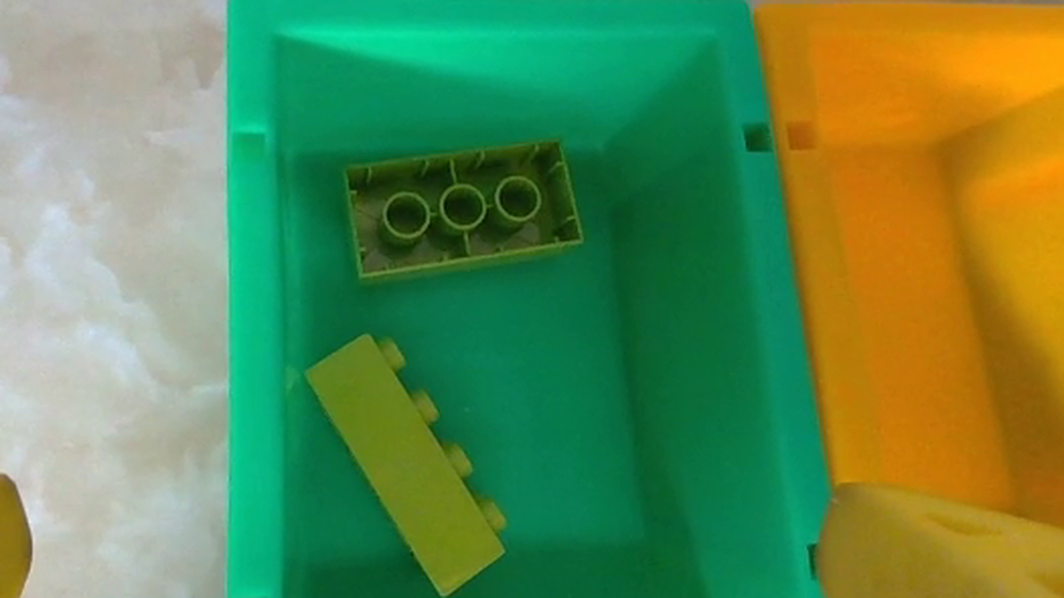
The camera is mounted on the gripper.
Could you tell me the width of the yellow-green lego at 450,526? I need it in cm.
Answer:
1.9 centimetres.
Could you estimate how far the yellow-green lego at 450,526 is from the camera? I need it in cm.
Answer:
19.3 centimetres.
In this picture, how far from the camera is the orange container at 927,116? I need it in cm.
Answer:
24.3 centimetres.
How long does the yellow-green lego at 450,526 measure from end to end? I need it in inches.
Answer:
2.5 inches.
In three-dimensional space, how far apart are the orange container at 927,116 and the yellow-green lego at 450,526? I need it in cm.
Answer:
19.0 centimetres.
